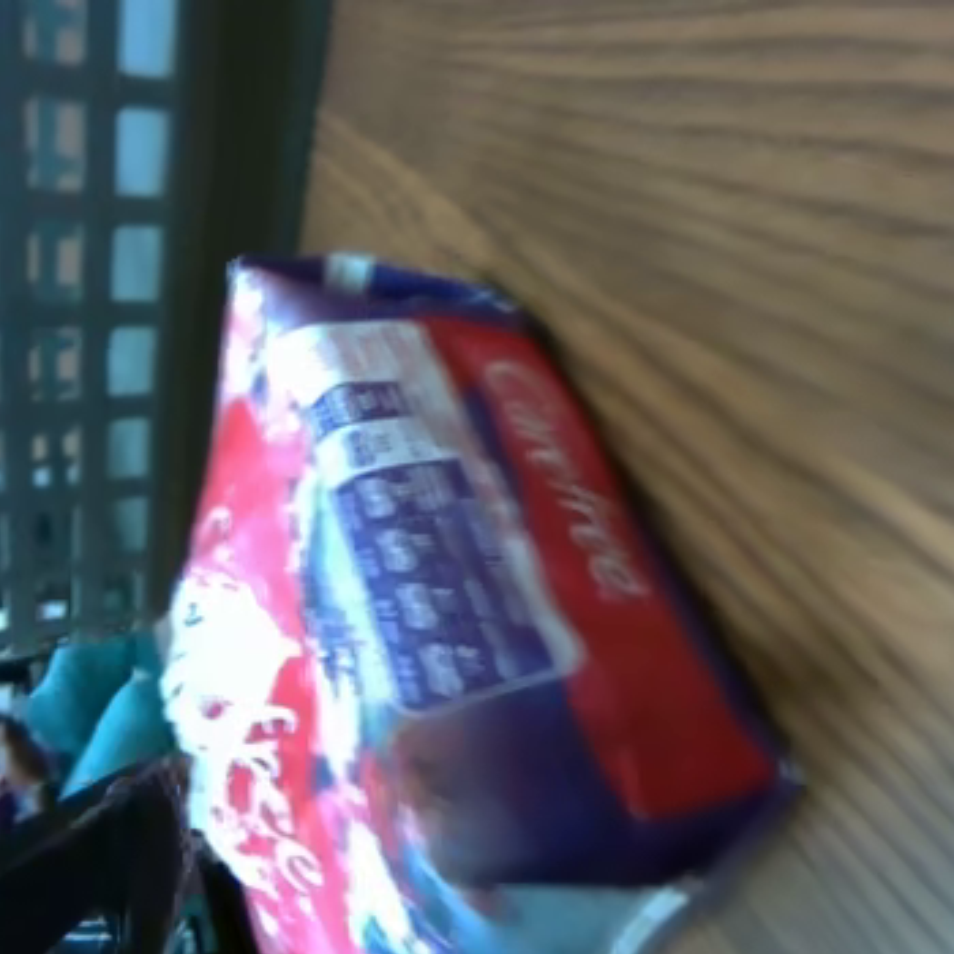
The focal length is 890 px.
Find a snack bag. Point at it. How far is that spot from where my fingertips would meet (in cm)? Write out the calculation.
Where the fingertips would meet: pixel (606, 812), depth ≈ 9.5 cm
Snack bag: pixel (491, 767), depth ≈ 10.9 cm
Ahead = object depth - fingertip depth = 10.9 - 9.5 = 1.4 cm
Right of the fingertips ≈ -1.4 cm
Down from the fingertips ≈ 0.0 cm
Total distance = sqrt(ahead^2 + right^2 + down^2) = sqrt(1.4^2 + (-1.4)^2 + 0.0^2) = 2.0 cm
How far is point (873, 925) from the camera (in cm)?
12.0
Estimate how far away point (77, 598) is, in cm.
35.0
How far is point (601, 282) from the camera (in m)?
0.17
